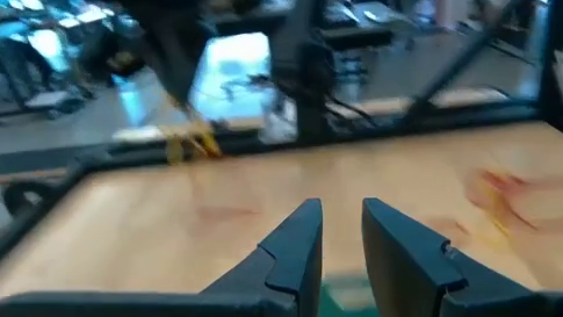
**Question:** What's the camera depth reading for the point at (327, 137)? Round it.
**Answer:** Approximately 0.58m

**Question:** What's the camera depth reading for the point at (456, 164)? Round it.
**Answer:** Approximately 0.48m

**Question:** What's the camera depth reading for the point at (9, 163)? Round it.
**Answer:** Approximately 2.95m

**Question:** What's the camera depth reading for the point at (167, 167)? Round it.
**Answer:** Approximately 0.60m

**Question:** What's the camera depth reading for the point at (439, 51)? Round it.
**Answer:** Approximately 3.86m

